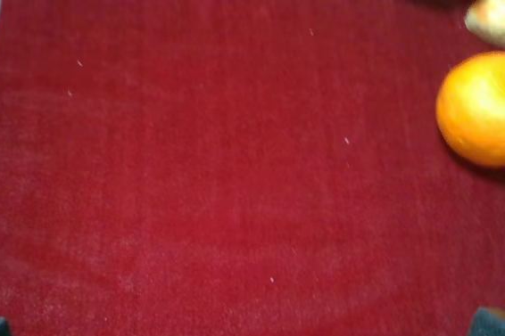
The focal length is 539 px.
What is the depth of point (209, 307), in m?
0.355
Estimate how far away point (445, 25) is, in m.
0.432
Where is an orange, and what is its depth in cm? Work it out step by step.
Position in the image: (476, 109)
Opposite edges: (470, 58), (470, 161)
Size in the image = 161 - 58 = 103 px
True size ≈ 7.1 cm
Depth = focal length × true size / size in the image = 539 × 7.1 / 103 = 37.2 cm
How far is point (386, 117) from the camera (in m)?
0.405
